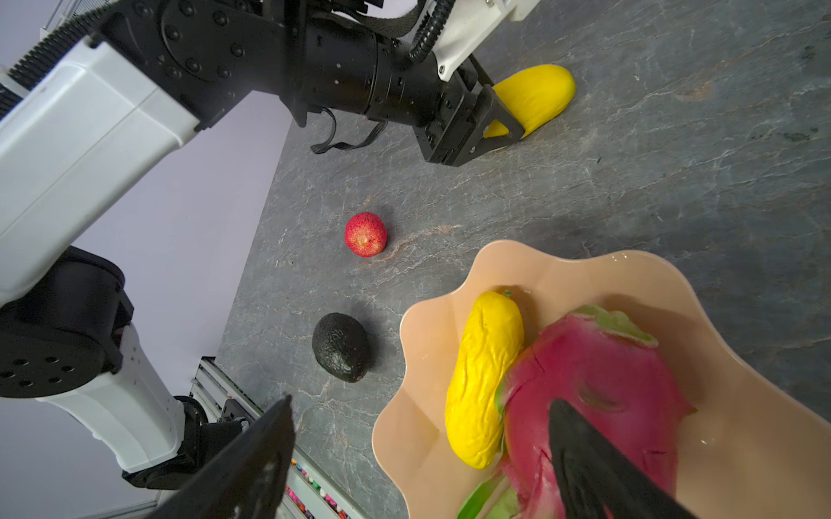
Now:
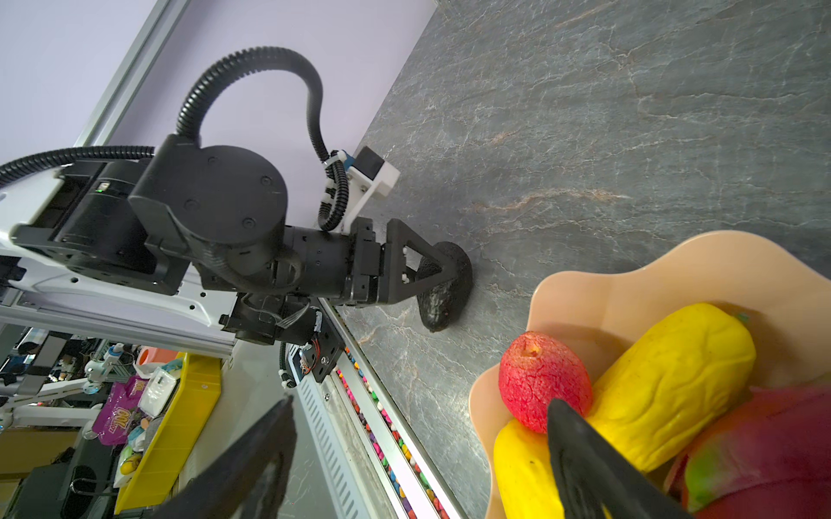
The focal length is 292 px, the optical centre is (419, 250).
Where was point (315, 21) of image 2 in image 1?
hidden
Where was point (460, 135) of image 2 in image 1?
[338, 206]
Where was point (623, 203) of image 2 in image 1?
[458, 231]
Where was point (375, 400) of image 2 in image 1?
[317, 488]
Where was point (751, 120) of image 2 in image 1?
[512, 152]
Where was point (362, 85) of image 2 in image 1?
[245, 181]
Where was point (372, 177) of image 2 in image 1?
moved
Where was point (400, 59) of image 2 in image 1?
[277, 149]
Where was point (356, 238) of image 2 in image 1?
moved
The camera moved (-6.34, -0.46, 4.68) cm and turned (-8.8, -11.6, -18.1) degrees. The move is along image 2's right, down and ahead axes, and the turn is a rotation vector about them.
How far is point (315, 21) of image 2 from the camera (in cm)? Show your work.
Same point in image 1: hidden, so can't triangulate
Depth ≈ 64.3 cm
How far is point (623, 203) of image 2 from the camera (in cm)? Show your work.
Same point in image 1: (458, 231)
Lens distortion: small
Without the rotation = (458, 231) rotated by (8.8, 11.6, 18.1) degrees = (533, 207)
Parallax in x = 533 - 623 = -90 px
Pixels from centre = 533 - 419 = 114 px
Depth = (focal length * move right - pixels from centre * move ahead) / parallax = (292 * (-6.34) - 114 * 4.68) / (-90) = (-1851.28 - 533.52) / (-90) = -2384.8 / (-90) = 26.5 cm
